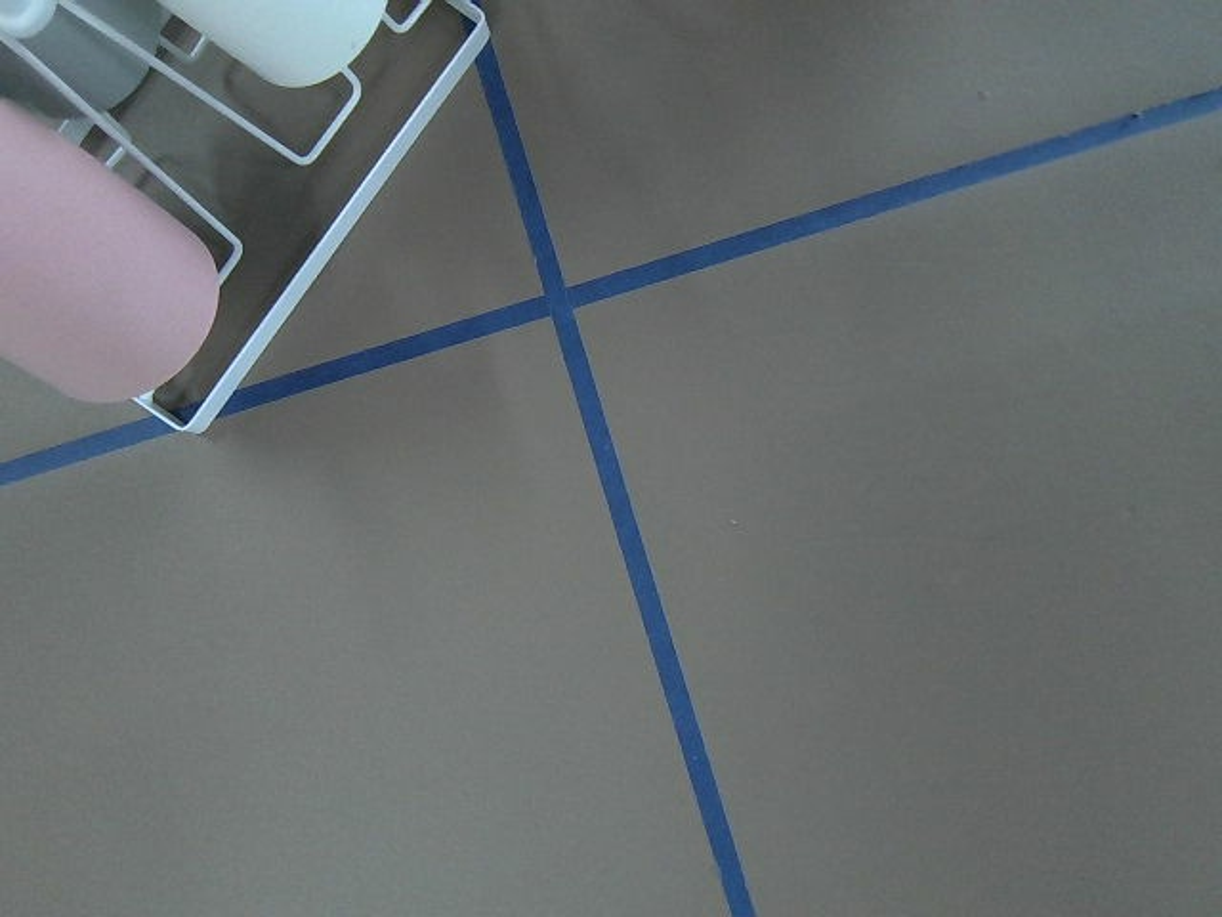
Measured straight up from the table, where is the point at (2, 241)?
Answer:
Its height is 14.3 cm.
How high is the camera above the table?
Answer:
The camera is at 41.8 cm.
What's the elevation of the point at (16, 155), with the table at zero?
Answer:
Its height is 14.7 cm.
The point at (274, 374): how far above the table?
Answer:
Its height is 0.0 cm.
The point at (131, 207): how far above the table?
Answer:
It's 10.4 cm up.
